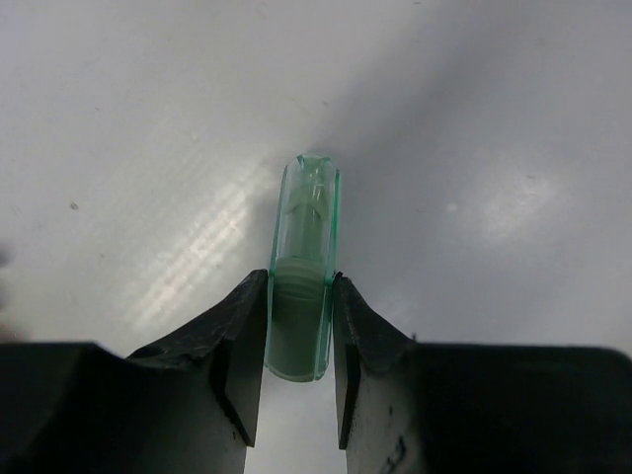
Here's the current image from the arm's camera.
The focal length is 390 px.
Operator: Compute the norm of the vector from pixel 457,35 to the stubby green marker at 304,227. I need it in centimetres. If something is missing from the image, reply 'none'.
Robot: around 9.5 centimeters
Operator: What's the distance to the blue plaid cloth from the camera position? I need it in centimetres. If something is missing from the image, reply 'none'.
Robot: none
